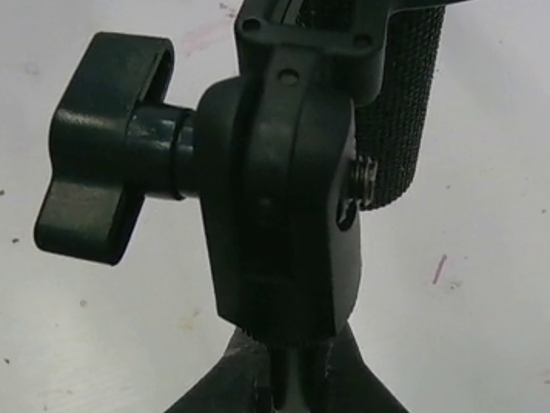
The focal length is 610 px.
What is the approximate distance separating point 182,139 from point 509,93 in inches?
17.60

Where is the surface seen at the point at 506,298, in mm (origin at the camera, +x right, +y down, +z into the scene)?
(153, 60, 386)

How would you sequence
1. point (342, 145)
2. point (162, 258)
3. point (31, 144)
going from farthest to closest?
point (31, 144), point (162, 258), point (342, 145)

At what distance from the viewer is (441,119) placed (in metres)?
0.48

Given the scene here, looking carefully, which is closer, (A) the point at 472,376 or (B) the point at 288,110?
(B) the point at 288,110

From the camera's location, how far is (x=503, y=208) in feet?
1.39

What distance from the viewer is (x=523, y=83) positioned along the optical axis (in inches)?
19.33

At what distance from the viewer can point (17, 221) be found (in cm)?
45.5

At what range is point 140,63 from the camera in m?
0.11

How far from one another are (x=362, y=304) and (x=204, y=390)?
12.12 inches

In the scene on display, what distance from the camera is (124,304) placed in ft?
1.34

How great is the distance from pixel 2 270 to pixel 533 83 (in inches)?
17.01

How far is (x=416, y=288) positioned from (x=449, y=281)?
0.02 meters

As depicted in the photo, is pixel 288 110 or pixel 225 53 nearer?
pixel 288 110

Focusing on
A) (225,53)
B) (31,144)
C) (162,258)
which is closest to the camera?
(162,258)

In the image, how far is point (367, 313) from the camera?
1.276 feet

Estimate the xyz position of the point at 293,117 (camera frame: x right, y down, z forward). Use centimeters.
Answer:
(0.3, -1.3, 8.8)

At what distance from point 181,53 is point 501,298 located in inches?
13.30

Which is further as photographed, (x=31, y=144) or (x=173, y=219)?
(x=31, y=144)

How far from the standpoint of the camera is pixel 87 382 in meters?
0.38

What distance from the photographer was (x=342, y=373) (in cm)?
9.9

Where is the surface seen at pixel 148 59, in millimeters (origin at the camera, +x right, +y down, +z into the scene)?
(-21, -25, 107)
